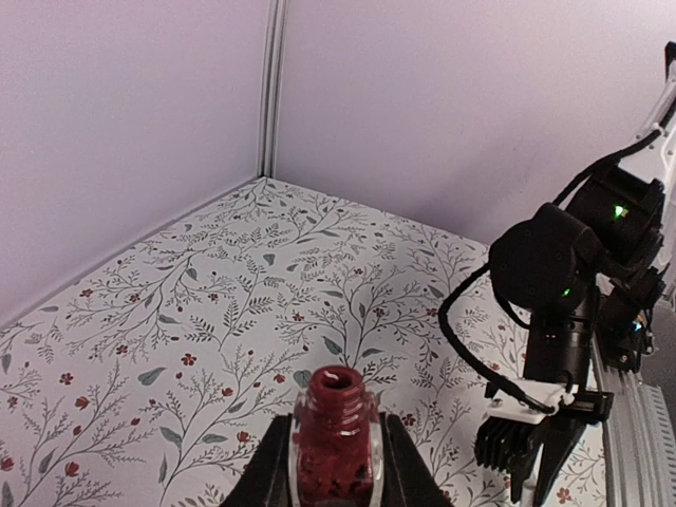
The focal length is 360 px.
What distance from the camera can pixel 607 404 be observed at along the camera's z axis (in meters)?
0.19

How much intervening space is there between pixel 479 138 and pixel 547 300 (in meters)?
0.53

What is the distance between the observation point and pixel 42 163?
13.59 inches

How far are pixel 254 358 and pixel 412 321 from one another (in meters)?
0.21

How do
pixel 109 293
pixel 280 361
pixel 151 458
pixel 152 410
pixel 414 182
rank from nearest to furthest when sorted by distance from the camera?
pixel 151 458 → pixel 152 410 → pixel 280 361 → pixel 109 293 → pixel 414 182

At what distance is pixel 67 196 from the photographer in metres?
0.40

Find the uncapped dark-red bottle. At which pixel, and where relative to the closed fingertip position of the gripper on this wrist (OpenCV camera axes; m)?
[336, 444], offset (0.000, -0.009, -0.022)

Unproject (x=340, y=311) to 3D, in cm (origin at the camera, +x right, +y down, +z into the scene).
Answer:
(0.7, 7.9, 45.6)

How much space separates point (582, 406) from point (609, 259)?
0.346ft

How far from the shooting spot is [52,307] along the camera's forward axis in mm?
367

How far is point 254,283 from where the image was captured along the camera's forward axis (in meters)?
0.48

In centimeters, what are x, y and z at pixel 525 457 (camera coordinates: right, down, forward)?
(10.7, 11.8, 16.0)

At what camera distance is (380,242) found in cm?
62.0

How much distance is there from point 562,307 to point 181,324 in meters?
0.38

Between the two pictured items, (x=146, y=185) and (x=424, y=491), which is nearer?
(x=424, y=491)

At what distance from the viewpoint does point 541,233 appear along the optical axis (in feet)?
0.67

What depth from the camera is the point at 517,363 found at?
0.40m
